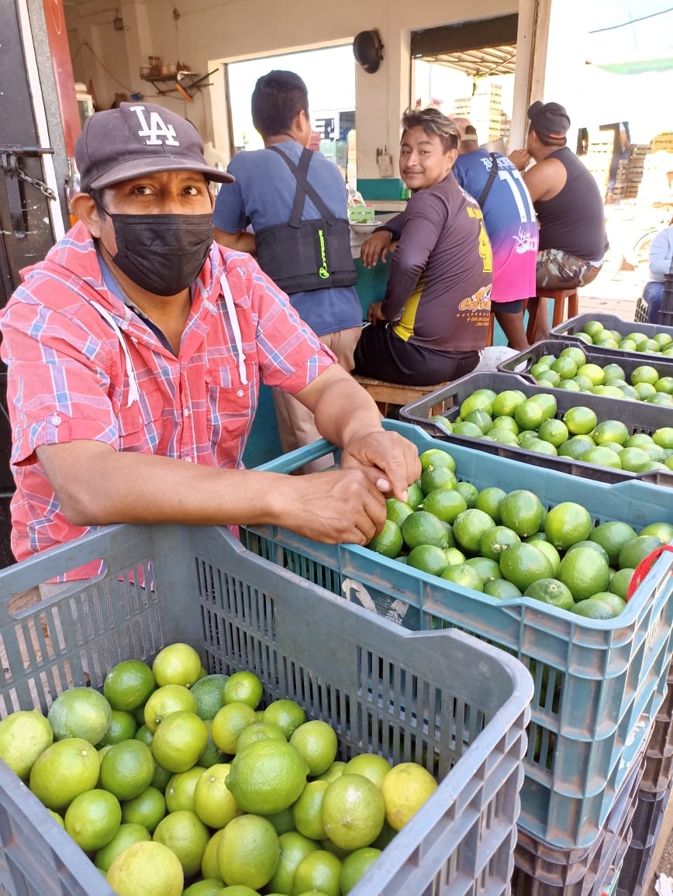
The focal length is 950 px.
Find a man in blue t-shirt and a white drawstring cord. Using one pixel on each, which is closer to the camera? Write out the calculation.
Man in blue t-shirt: pixel (274, 211), depth ~ 255.0 cm
White drawstring cord: pixel (126, 354), depth ~ 150.4 cm
Comparison: 150.4 < 255.0
Closer: white drawstring cord
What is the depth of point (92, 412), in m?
1.40
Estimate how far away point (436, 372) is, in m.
2.78
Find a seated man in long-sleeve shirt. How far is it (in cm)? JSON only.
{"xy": [429, 267], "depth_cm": 271.1}
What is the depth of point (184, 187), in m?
1.48
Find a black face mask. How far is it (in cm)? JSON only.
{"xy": [162, 249], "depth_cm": 147.2}
